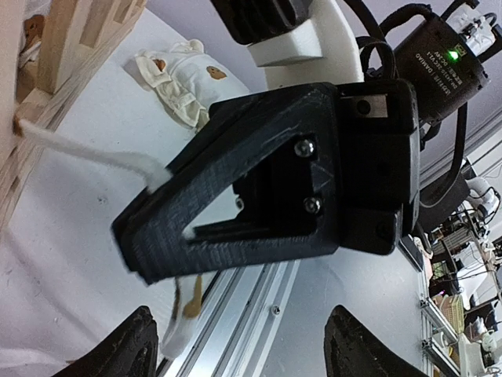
Would shifting the gripper to the right, as the camera sees it, shrink its sideways misalignment with the slat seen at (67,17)? -> no
If I pad the canvas so the slat ends up centred, which side needs no padding, right or left? -> right
